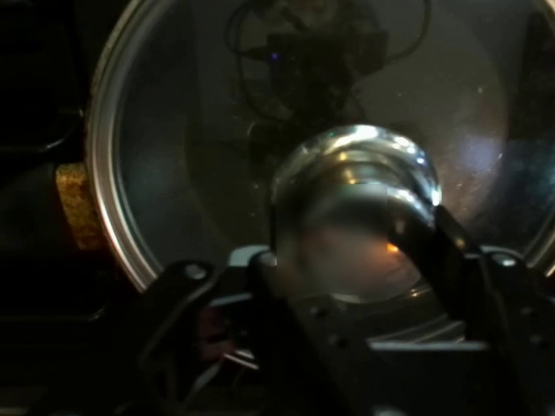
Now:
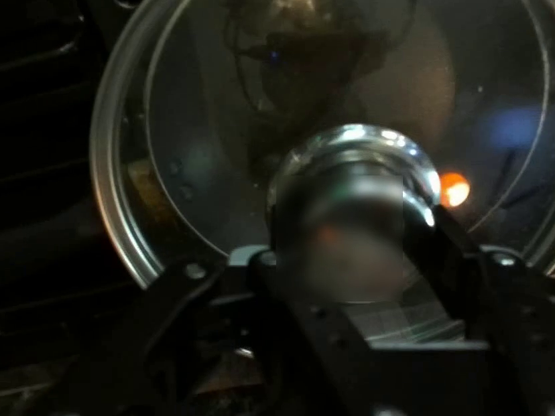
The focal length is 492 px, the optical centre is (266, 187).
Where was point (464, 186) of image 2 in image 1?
hidden
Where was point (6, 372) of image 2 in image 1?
out of view
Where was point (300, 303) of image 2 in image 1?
on the gripper
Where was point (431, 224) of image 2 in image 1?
moved
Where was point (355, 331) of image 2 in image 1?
on the gripper
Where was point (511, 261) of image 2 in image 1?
on the gripper
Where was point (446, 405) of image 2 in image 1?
on the gripper
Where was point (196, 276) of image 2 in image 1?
on the gripper
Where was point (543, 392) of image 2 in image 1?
on the gripper
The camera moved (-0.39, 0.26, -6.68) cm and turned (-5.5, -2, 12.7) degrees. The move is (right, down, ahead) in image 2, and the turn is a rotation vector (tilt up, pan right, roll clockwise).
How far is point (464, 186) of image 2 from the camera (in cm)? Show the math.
Match in image 1: hidden, so can't triangulate
Estimated depth ≈ 20.7 cm
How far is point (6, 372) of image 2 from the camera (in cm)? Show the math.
Match in image 1: out of view, so can't triangulate
Estimated depth ≈ 47.3 cm
